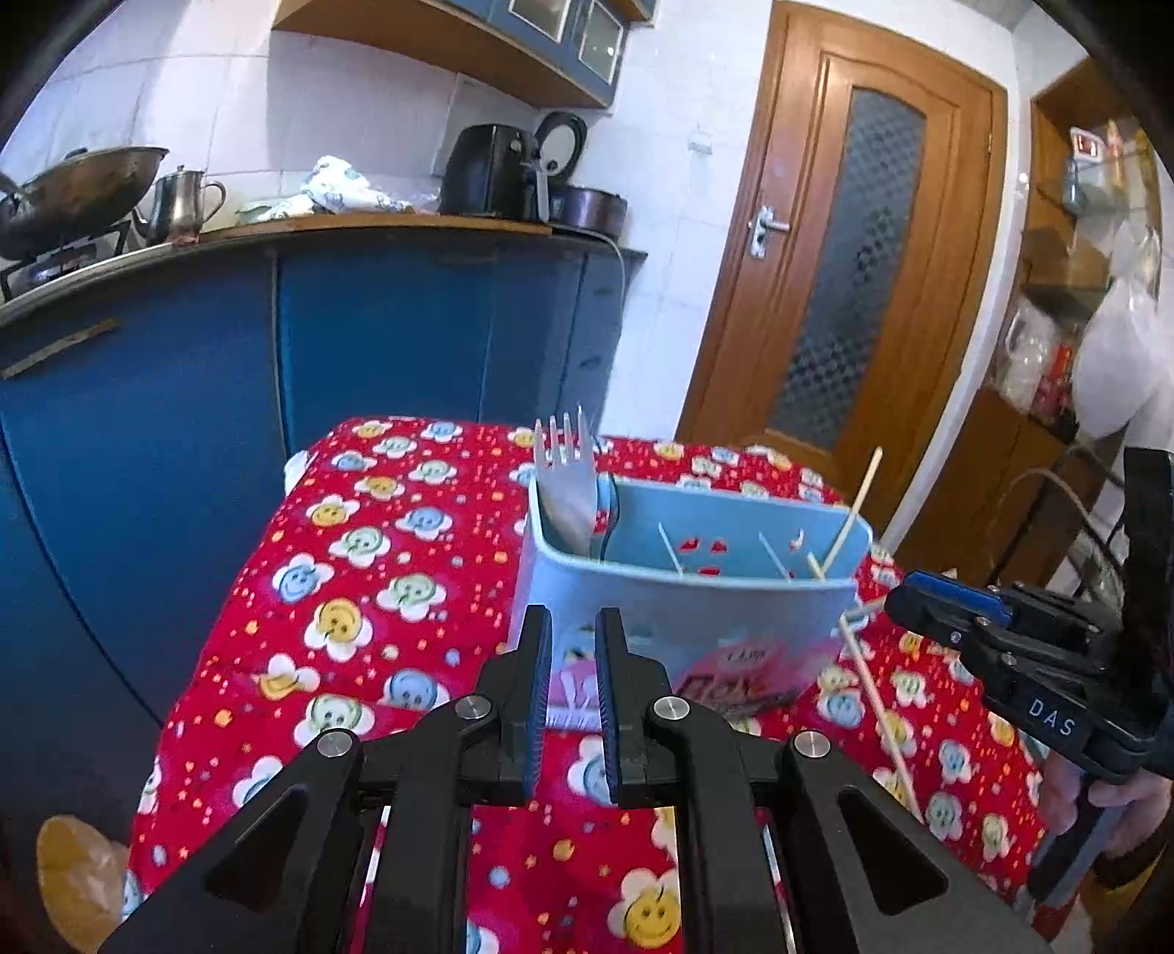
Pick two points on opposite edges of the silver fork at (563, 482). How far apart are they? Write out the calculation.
True size ≈ 2.5 cm
Opposite edges: (537, 485), (595, 480)
Apparent size = √((595 − 537)² + (485 − 480)²) = 58 px
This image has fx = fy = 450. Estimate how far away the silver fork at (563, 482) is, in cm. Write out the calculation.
Distance = focal length × true size ÷ apparent size = 450 × 2.5 ÷ 58 = 19.4 cm
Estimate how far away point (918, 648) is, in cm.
30.7
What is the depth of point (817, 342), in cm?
123.2
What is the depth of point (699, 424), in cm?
151.3
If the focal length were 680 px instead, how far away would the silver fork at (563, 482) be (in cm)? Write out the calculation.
Distance = focal length × true size ÷ apparent size = 680 × 2.5 ÷ 58 = 29.3 cm
